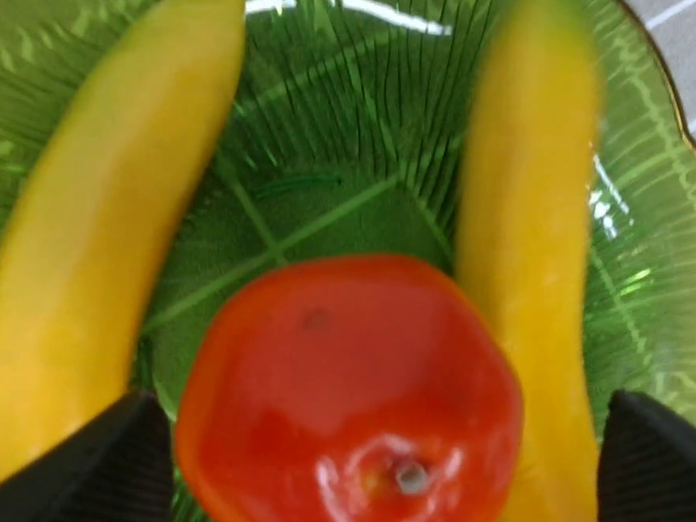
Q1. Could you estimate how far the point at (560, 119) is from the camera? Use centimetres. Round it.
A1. 18 cm

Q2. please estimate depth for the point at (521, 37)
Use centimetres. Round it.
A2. 19 cm

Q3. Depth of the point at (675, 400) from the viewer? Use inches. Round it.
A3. 9 in

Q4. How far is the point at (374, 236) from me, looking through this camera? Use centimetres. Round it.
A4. 21 cm

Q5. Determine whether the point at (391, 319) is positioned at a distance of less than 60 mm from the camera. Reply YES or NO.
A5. NO

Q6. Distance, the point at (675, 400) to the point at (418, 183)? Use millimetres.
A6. 104 mm

